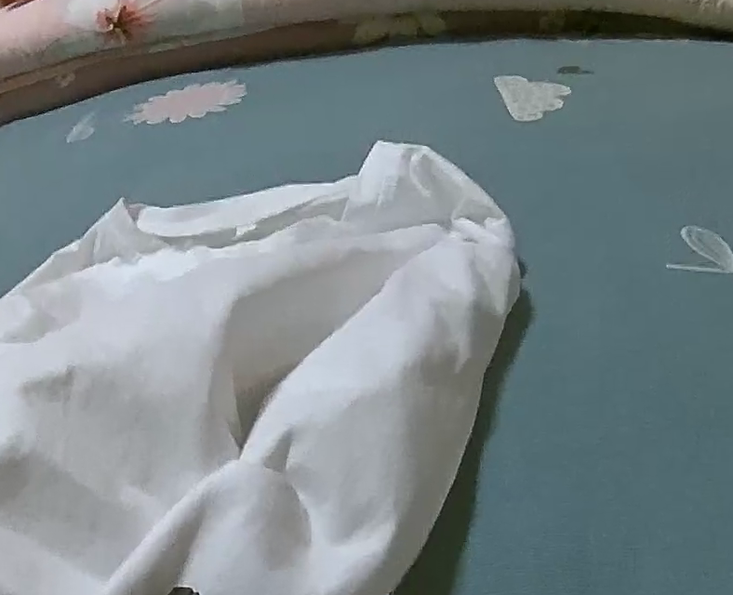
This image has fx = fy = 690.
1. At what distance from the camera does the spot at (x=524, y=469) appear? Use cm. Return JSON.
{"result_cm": 25.9}
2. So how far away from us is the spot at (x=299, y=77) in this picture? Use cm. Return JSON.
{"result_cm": 79.3}
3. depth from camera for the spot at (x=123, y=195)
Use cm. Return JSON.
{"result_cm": 56.6}
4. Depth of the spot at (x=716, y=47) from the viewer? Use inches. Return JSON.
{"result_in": 30.0}
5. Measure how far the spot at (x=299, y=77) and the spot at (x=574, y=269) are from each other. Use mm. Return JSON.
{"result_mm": 522}
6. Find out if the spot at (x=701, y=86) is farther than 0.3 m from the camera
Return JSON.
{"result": true}
